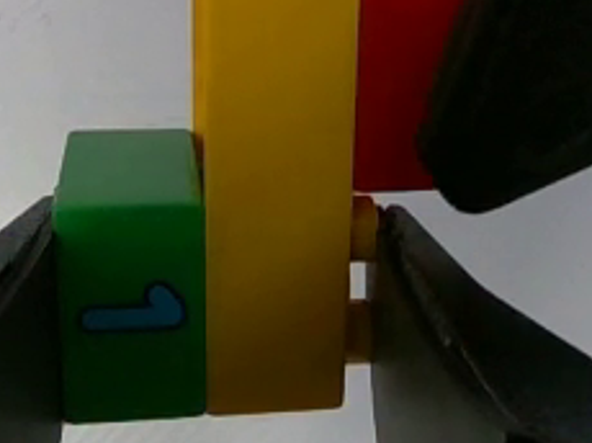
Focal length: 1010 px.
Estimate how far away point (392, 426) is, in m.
0.116
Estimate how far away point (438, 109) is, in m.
0.120
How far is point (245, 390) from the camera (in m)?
0.136
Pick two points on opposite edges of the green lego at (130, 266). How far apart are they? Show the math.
Real span ≈ 4.1 cm
Edge pixels: (122, 132), (140, 417)
Span in the image = sqrt((140 - 122)^2 + (417 - 132)^2) = 286 px
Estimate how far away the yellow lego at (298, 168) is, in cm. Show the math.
Real span ≈ 1.9 cm
Edge pixels: (202, 168), (351, 168)
Span in the image = 351 - 202 = 149 px
Distance from the camera = focal length * real span / span in the image = 1010 * 1.9 / 149 = 12.9 cm
